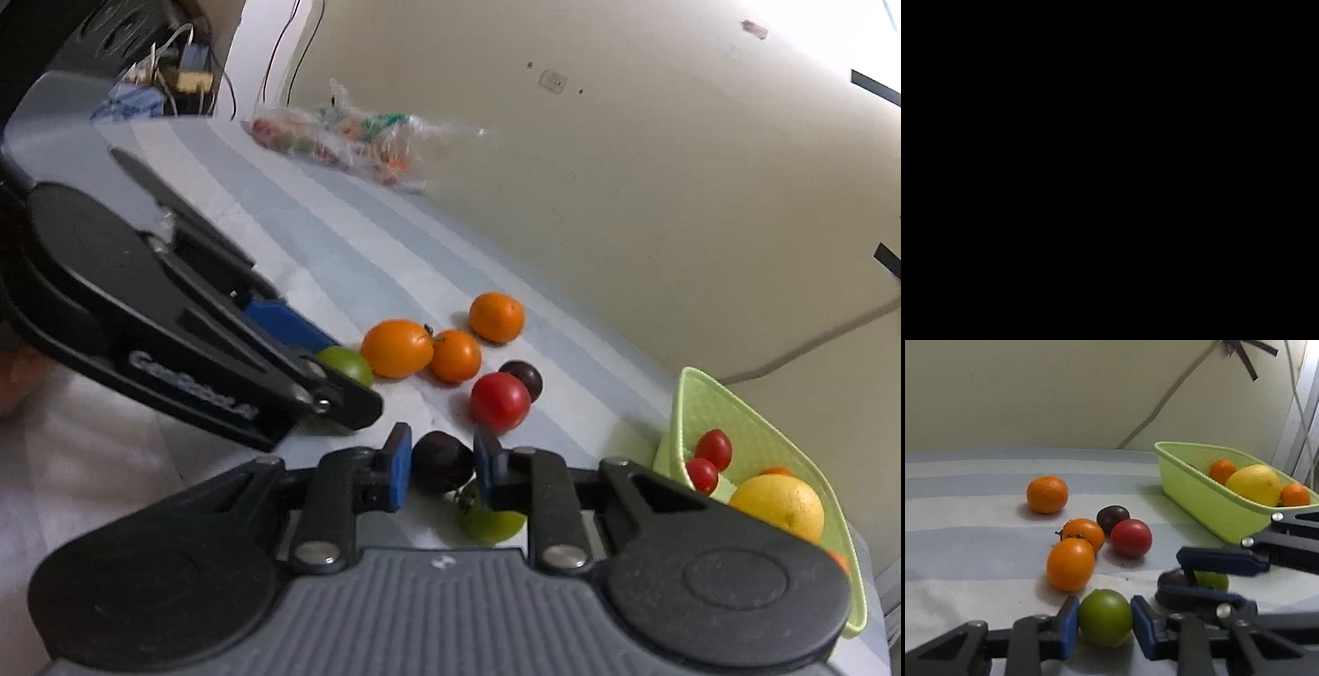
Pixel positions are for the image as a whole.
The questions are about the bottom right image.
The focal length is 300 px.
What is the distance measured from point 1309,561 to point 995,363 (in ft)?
1.423

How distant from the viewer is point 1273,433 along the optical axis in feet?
2.069

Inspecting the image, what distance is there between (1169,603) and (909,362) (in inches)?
17.53

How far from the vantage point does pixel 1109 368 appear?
43.5 cm

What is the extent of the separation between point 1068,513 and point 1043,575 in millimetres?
87

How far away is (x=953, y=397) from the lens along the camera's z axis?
0.368 meters

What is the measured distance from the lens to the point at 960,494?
0.270m

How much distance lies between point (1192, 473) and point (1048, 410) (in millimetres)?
267

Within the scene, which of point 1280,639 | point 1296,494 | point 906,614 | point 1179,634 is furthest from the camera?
point 1296,494

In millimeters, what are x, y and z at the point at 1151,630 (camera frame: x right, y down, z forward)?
(16, 48, 109)

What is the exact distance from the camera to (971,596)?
16.2 centimetres

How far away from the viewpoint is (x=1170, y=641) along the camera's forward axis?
101 mm

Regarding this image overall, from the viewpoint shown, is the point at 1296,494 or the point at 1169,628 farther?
the point at 1296,494

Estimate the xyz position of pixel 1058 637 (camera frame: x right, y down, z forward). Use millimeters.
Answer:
(-20, 47, 99)

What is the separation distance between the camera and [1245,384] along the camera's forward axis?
533 mm

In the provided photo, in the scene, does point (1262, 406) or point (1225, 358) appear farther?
point (1262, 406)

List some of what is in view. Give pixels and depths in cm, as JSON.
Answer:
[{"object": "red tomato", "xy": [1131, 537], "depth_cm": 21.7}, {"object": "lemon", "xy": [1254, 483], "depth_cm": 28.5}, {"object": "green basket", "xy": [1201, 492], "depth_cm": 27.2}, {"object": "green tomato", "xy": [1105, 618], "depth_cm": 13.3}]

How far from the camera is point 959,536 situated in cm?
21.0
